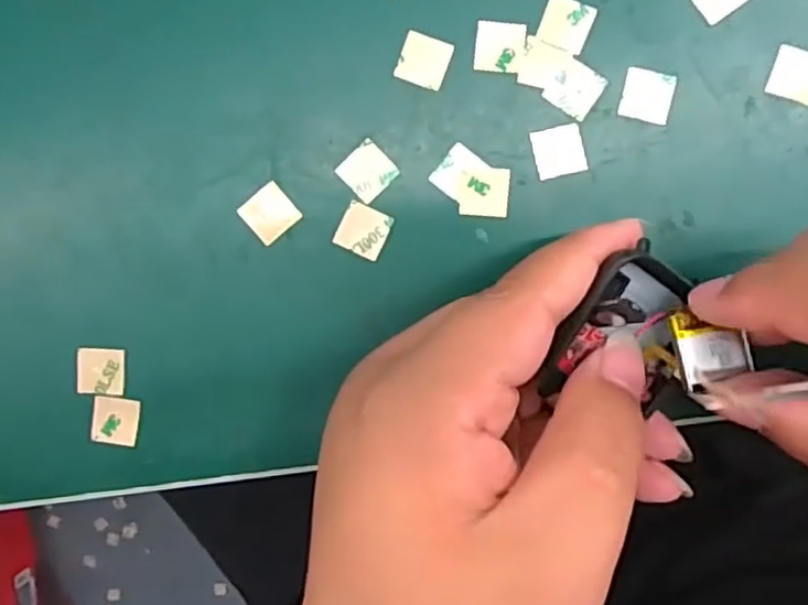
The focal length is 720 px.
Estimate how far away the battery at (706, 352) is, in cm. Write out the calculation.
Opposite edges: (674, 352), (752, 353)
True size ≈ 2.0 cm
Size in pixels = √((752 − 674)² + (353 − 352)²) = 78 px
Distance = focal length × true size / size in pixels = 720 × 2.0 / 78 = 18.5 cm
